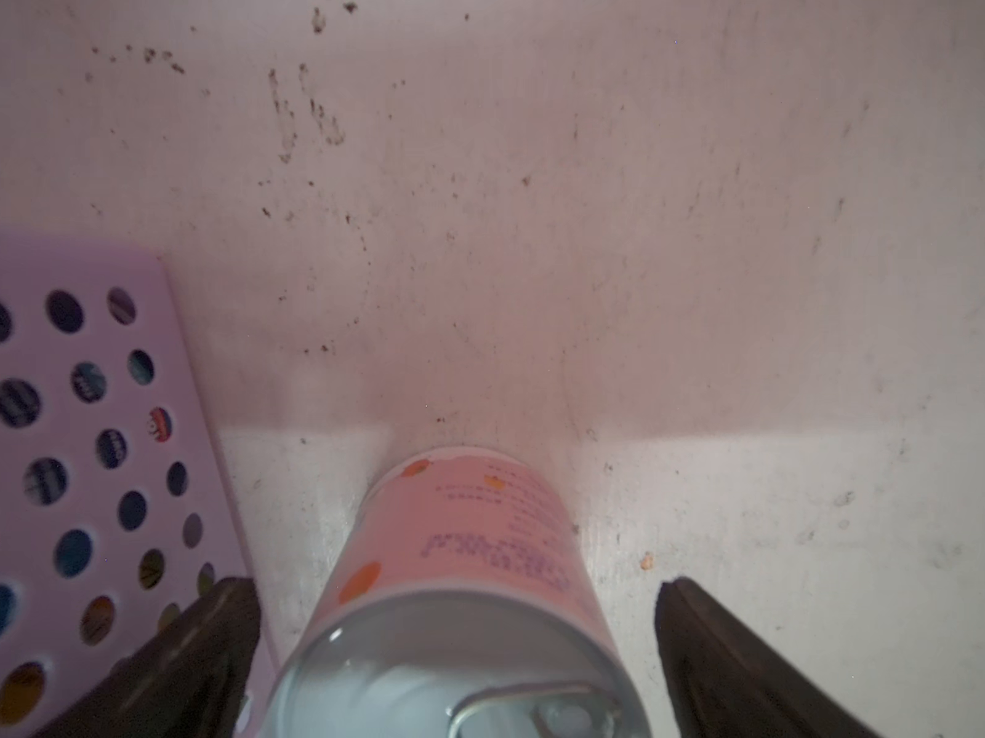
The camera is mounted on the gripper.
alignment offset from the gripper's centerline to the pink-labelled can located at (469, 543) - Right: 0.0 centimetres; up: 2.1 centimetres.
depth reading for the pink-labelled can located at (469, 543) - 8.3 centimetres.
